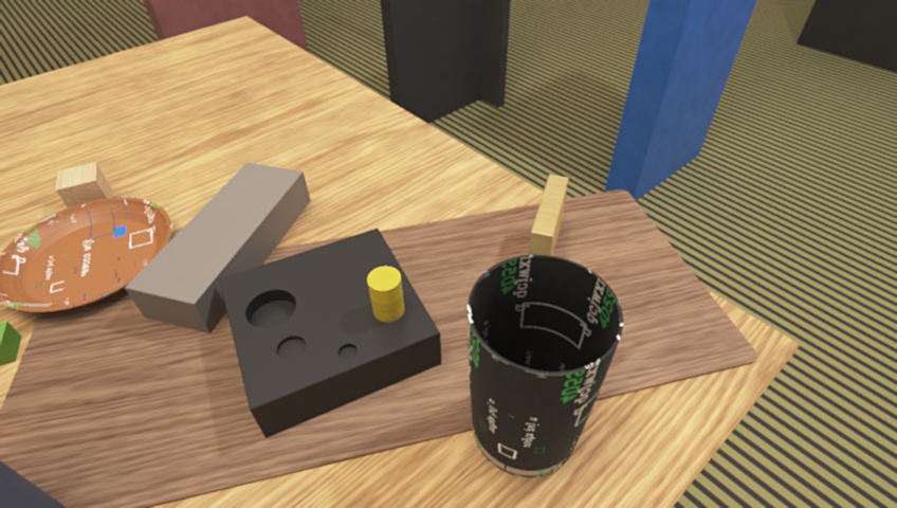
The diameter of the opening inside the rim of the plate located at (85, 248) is 0.14 metres.
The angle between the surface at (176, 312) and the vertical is 0°.
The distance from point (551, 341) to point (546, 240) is 0.09 metres.
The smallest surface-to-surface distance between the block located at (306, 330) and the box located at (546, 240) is 0.10 metres.
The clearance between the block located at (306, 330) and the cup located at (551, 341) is 0.04 metres.
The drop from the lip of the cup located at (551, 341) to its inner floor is 0.12 metres.
